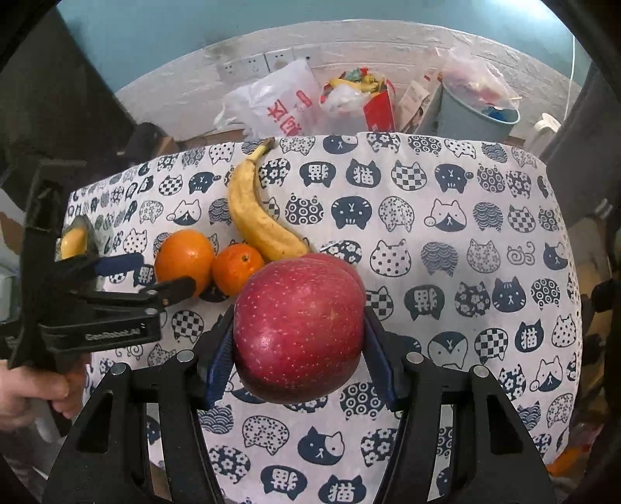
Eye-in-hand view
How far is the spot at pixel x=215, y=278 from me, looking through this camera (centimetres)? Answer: Depth: 20.2 centimetres.
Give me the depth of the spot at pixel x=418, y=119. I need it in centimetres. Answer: 54.8 centimetres.
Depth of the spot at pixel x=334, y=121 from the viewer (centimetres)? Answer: It's roughly 51.8 centimetres from the lens.
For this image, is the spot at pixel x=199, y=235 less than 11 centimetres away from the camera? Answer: No.
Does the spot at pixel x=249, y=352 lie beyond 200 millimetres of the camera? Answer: No.
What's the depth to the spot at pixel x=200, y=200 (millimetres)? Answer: Roughly 274 millimetres.
